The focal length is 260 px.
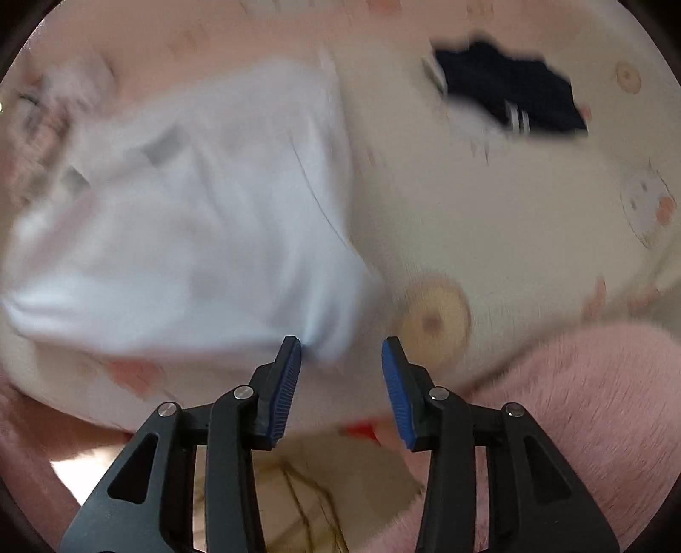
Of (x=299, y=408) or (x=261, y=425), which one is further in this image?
(x=299, y=408)

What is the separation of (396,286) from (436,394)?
0.396ft

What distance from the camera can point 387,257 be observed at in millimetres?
199

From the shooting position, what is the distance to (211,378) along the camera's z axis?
0.167 metres

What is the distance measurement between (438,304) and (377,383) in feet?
0.242

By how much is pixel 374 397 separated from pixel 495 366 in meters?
0.099

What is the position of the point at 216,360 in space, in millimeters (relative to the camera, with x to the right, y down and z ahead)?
(-86, 55, 166)

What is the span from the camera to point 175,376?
16.7cm

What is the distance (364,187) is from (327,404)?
0.178 meters

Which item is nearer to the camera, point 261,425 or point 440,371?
point 261,425

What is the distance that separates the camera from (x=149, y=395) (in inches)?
6.36

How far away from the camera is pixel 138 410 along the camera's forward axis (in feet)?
0.516

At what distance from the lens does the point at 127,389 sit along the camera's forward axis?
160 millimetres

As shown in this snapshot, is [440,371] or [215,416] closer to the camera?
[215,416]

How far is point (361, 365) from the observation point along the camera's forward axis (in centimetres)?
17.5

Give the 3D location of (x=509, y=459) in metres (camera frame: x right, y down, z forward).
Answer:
(0.046, 0.047, 0.047)

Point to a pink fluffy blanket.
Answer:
(588, 404)

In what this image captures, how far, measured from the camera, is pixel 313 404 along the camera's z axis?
168 millimetres
